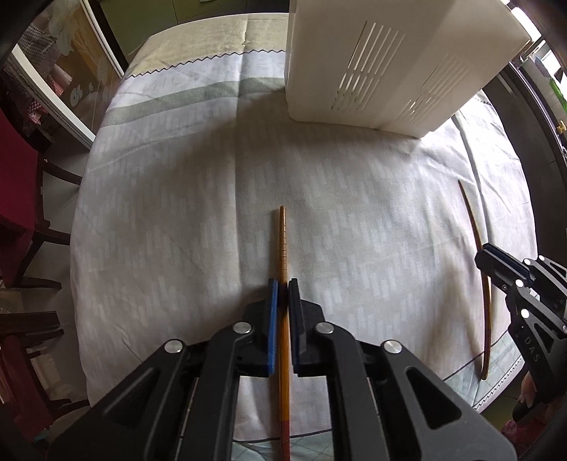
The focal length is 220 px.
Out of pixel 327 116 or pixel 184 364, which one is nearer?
pixel 184 364

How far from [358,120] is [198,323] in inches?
7.25

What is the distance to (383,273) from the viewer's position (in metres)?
0.136

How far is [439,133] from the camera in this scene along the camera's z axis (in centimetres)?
16.6

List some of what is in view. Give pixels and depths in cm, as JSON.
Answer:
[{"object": "utensil holder", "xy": [382, 60], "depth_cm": 8.4}, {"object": "tablecloth", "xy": [177, 212], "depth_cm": 13.3}]

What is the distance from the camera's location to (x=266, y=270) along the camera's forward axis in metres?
0.131

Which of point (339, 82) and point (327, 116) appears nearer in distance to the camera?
point (339, 82)

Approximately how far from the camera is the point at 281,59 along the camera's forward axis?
0.168 meters

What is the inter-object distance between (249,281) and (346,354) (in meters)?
0.078

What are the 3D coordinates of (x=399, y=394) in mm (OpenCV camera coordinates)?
(35, 49, 45)

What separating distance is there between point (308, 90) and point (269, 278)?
12.0cm

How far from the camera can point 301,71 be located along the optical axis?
0.333ft

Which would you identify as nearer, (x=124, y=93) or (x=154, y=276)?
(x=154, y=276)

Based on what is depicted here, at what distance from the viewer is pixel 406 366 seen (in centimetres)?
5.4

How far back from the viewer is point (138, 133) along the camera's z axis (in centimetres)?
14.2

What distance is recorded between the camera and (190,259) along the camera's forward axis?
0.129 metres

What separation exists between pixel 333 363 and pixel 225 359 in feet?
0.119

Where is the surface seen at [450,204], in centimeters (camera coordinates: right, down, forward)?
(15.1, -2.5, 15.1)
